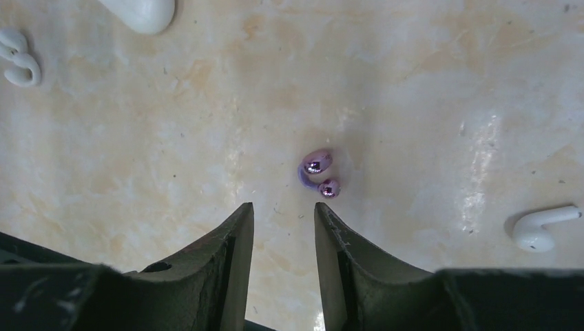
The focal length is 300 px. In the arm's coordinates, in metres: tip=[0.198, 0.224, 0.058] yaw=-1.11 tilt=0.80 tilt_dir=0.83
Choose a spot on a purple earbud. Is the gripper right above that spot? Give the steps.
Purple earbud: pixel (317, 161)
Going straight down, the gripper lands at: (309, 191)
Gap right in the picture ~ 0.007 m
Gap up in the picture ~ 0.020 m
Picture right, in the arm's axes = (cos(yaw), sin(yaw)) = (cos(-1.11), sin(-1.11)) = (0.445, -0.896)
Picture up, in the arm's axes = (-sin(yaw), cos(yaw)) = (0.896, 0.445)
Move = gap right * picture right + gap up * picture up = 0.007 * (0.445, -0.896) + 0.020 * (0.896, 0.445) = (0.021, 0.003) m
Goal = tip + move = (0.198, 0.224) + (0.021, 0.003) = (0.219, 0.227) m
Distance to move = sqrt(0.021**2 + 0.003**2) = 0.021 m
Lined up (within 0.02 m)? 0.021 >= 0.02, so no
